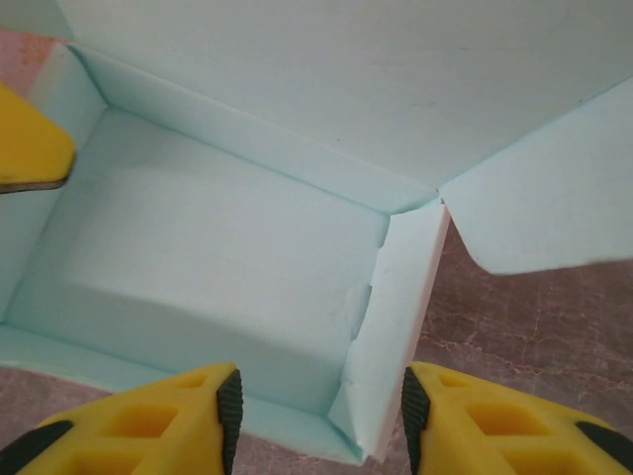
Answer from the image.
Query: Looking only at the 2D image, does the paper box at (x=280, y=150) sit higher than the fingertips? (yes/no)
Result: yes
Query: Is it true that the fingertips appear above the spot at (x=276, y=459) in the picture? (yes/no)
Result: yes
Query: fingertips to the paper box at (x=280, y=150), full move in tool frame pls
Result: left 18 mm; up 32 mm; forward 95 mm
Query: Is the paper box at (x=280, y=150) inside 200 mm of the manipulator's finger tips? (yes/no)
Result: yes
